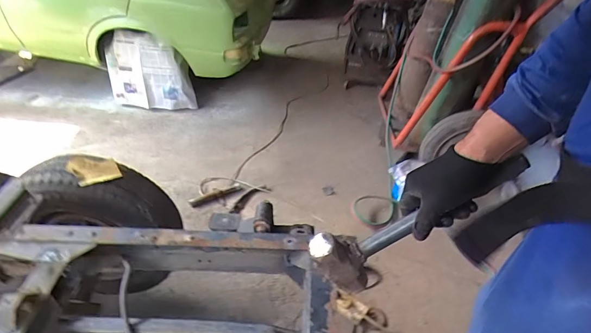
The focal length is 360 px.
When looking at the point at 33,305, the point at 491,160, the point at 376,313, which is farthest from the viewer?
the point at 376,313

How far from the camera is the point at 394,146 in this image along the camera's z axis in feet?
7.64

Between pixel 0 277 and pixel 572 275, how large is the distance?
1343mm

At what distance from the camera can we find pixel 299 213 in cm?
202.9

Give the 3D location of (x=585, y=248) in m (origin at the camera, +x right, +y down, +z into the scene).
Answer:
(0.197, 0.056, 0.245)

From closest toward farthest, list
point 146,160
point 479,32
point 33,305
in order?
point 33,305, point 479,32, point 146,160

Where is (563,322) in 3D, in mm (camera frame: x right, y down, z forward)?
(201, 117, 270)

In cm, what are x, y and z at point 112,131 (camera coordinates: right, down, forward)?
(-119.9, -22.6, 235.7)

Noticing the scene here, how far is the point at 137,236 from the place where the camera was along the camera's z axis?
33.22 inches

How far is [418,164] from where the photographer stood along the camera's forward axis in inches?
85.21

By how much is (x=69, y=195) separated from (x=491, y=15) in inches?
83.70

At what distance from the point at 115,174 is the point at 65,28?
1.36 metres

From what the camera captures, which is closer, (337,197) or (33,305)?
(33,305)

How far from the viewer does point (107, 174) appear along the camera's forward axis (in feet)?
3.46

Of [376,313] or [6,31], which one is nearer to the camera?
[376,313]

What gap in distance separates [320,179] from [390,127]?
2.554ft

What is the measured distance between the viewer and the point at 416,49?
2.61m

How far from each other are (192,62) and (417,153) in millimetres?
1616

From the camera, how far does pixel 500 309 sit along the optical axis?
1.150 feet

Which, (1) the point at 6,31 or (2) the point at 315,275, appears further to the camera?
(1) the point at 6,31

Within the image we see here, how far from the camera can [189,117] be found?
262.7cm

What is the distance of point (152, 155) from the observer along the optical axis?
2.25 meters

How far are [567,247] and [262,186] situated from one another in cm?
192.4
